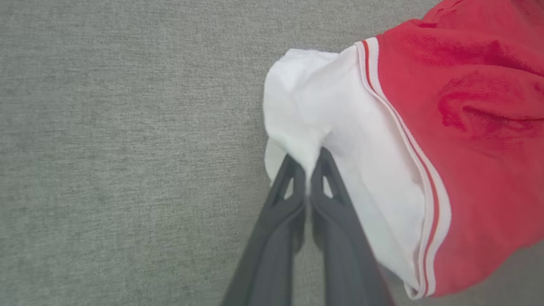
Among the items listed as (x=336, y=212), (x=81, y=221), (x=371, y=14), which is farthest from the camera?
(x=371, y=14)

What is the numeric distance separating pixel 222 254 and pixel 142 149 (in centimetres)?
6.7

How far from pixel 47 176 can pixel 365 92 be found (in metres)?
0.167

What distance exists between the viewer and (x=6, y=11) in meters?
0.182

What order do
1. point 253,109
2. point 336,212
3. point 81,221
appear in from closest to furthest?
point 336,212, point 81,221, point 253,109

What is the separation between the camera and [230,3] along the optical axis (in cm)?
20.7

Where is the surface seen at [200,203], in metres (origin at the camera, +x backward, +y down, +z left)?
(-0.169, 0.025, 0.036)

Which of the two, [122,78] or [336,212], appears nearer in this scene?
[336,212]

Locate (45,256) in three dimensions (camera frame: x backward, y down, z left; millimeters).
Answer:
(-154, 45, 99)

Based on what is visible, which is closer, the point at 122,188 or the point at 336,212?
the point at 336,212

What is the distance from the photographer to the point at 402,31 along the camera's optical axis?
0.673 feet

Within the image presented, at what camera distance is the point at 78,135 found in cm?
16.8

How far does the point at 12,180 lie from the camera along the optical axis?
158 millimetres

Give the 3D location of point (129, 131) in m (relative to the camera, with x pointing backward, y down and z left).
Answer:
(-0.172, -0.012, 0.072)

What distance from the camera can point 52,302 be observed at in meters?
0.151

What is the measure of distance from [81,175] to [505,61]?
0.936ft

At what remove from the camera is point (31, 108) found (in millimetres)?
168

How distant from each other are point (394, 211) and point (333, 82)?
0.079 metres

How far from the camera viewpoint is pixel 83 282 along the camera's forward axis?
0.505 ft

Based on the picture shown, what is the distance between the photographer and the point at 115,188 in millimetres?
164

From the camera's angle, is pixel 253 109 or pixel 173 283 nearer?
pixel 173 283

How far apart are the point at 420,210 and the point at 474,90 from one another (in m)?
0.114

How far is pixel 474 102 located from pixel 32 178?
26.4 cm
